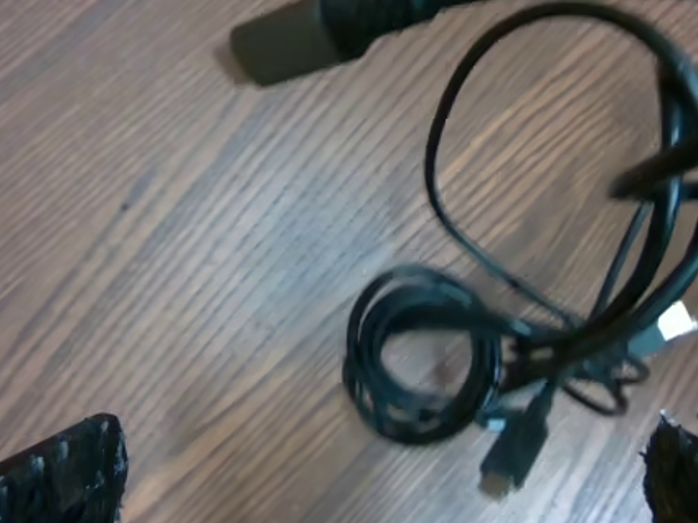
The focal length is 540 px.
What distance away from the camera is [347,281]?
30.4 cm

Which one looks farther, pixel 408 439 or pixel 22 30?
pixel 22 30

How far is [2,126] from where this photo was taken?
1.018ft

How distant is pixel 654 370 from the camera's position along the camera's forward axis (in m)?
0.303

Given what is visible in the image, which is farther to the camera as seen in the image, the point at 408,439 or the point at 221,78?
the point at 221,78

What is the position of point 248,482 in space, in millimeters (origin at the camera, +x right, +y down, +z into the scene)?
(-52, 115, 285)

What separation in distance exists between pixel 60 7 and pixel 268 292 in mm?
207

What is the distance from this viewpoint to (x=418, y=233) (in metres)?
0.310

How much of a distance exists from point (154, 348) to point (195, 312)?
28 mm

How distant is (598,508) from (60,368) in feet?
0.986

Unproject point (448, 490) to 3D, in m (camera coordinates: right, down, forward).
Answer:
(0.054, 0.125, 0.288)

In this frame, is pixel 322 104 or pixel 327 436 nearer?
pixel 327 436

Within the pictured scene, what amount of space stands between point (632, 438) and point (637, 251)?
0.110 metres

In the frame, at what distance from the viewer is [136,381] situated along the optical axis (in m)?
0.291

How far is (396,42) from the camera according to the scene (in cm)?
32.8

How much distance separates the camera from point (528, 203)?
1.034ft

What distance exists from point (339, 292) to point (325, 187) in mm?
61

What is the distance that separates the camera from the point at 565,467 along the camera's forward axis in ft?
0.958

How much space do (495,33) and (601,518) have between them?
294 mm

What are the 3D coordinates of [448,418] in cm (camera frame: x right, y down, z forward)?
(5.5, 8.6, 29.3)

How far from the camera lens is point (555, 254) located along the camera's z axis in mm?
311
